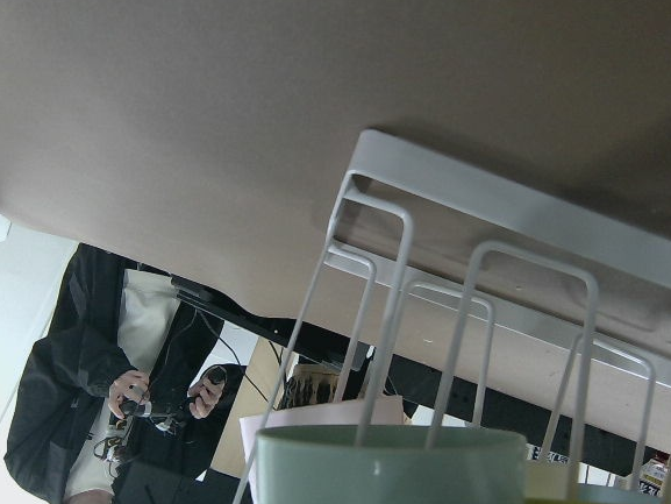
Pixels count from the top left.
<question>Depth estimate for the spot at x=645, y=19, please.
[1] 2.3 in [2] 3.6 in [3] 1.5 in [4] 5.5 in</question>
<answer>[2]</answer>
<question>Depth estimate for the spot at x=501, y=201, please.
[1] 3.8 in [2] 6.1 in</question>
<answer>[2]</answer>
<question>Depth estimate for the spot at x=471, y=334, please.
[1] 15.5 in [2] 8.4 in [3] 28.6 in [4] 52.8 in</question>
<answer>[1]</answer>
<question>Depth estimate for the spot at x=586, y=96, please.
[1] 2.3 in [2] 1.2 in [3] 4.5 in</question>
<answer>[3]</answer>
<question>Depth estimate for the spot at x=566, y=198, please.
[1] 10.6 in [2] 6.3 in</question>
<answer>[2]</answer>
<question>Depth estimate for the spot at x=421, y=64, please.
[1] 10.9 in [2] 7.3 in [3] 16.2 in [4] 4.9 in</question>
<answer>[4]</answer>
